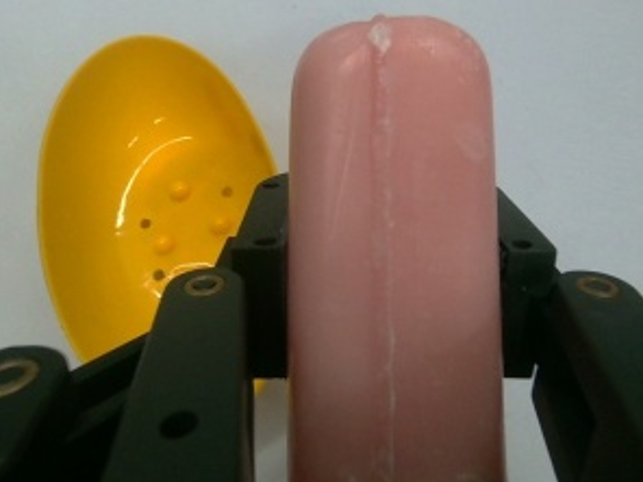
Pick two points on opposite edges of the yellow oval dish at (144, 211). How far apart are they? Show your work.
Actual size ≈ 8.1 cm
Opposite edges: (43, 271), (227, 80)
Size in the image = sqrt((227 - 43)^2 + (271 - 80)^2) = 265 px
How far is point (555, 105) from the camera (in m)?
0.217
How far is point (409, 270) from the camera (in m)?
0.069
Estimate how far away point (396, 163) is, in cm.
6.9
